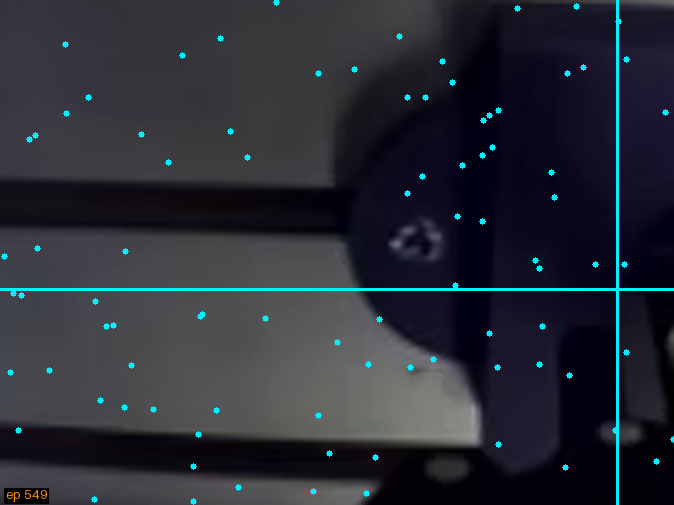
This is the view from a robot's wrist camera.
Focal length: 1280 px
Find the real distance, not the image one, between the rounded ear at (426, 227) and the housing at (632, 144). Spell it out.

Four centimetres

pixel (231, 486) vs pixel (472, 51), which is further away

Pixel (231, 486)

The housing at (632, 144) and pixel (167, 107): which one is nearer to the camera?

The housing at (632, 144)

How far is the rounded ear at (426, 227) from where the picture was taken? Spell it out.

Twenty centimetres

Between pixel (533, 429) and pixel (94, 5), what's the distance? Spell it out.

Ten centimetres

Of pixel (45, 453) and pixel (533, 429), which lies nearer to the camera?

Pixel (533, 429)

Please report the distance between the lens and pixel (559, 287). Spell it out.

Nineteen centimetres

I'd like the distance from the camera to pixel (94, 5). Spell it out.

Twenty centimetres

